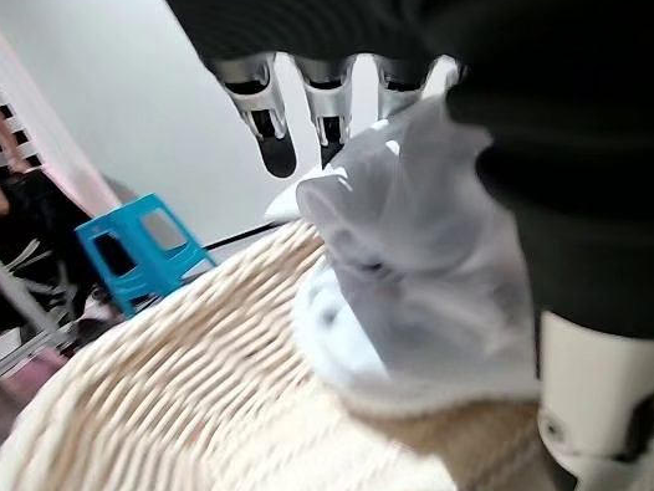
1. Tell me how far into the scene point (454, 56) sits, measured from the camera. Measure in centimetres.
5.3 cm
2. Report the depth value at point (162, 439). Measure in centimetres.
16.5 cm
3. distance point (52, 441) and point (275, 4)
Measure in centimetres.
15.4 cm
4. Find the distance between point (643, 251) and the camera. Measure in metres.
0.048 m
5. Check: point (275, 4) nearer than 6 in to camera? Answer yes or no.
Yes
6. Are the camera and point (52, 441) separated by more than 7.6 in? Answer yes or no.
No
